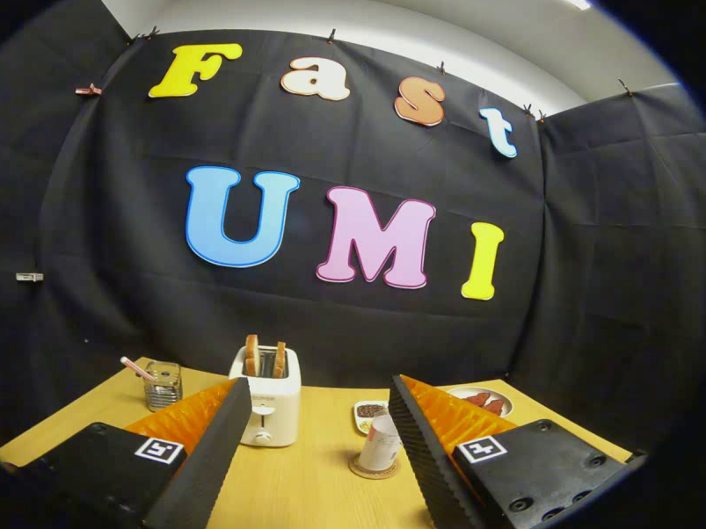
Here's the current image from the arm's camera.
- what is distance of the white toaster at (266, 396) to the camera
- Approximately 14.8 inches.
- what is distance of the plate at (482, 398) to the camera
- Approximately 26.3 inches.
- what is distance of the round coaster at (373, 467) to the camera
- Approximately 14.0 inches.
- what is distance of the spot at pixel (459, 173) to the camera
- Approximately 36.9 inches.
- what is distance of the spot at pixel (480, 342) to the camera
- Approximately 38.7 inches.
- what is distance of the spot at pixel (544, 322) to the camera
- Approximately 40.4 inches.
